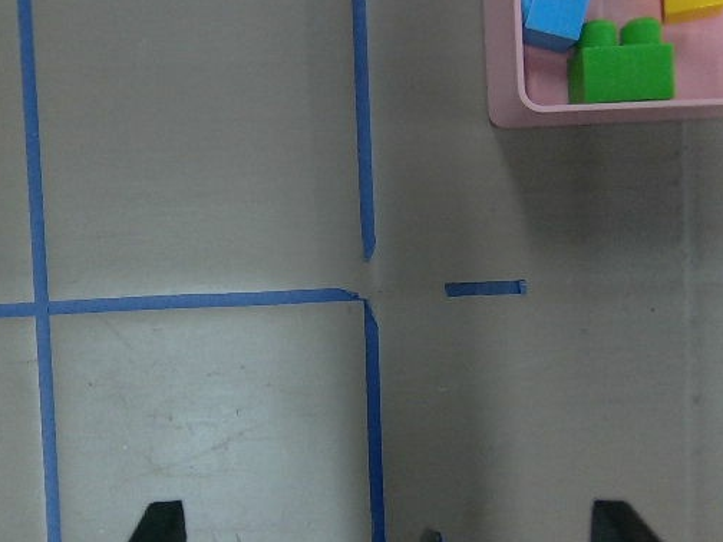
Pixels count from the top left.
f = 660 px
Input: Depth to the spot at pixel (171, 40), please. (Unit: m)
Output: 0.473
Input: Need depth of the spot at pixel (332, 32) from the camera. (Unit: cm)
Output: 47.9
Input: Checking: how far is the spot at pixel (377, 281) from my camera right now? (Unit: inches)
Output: 19.3
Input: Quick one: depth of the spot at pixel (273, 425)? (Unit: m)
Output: 0.491
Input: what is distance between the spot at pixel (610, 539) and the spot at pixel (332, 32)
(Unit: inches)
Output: 16.5
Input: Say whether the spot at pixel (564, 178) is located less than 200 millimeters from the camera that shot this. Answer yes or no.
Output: No.
